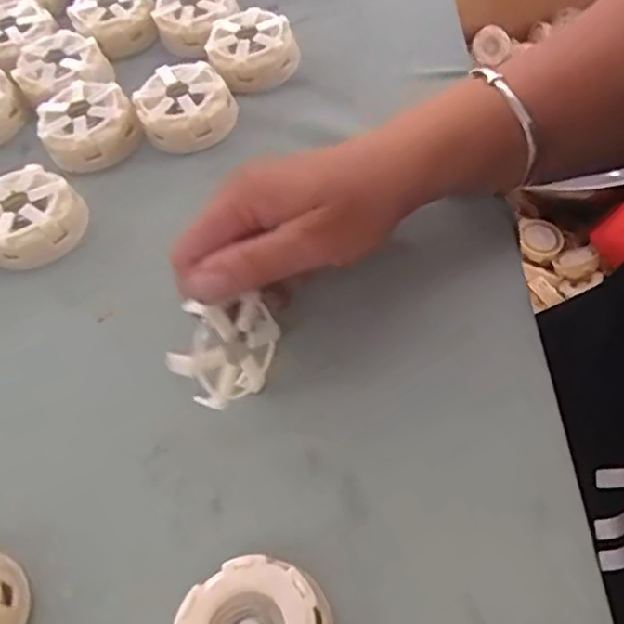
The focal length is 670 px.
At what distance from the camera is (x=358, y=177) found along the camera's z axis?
1.082 feet

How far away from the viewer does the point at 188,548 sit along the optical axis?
1.073 feet

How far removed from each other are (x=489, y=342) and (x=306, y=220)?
0.379 ft

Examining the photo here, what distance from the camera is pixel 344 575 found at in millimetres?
307

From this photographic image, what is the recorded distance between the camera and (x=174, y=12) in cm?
50.6

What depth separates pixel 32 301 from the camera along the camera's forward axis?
0.429 m

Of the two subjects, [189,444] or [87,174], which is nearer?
[189,444]

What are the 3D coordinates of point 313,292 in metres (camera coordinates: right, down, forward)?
(0.003, -0.011, 0.377)

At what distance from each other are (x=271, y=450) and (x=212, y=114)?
23.2 cm

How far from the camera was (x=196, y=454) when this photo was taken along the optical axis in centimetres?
35.1

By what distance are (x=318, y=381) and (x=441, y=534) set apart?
10.1cm

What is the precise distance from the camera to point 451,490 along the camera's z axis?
0.314 m

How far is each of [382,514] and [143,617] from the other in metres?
0.114

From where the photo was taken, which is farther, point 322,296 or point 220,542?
point 322,296

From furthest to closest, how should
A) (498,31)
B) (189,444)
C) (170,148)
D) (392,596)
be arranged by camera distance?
(498,31) → (170,148) → (189,444) → (392,596)

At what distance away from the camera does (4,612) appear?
31.0cm

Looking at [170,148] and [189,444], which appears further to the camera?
[170,148]

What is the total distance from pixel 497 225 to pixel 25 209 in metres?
0.279

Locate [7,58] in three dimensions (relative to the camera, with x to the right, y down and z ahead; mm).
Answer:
(-209, -179, 515)

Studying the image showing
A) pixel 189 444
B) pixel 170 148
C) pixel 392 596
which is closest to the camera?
pixel 392 596

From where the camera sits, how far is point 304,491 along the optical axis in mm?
331

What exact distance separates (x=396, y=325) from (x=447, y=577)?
0.430 feet

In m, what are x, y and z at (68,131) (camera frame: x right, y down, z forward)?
(-0.153, -0.117, 0.465)
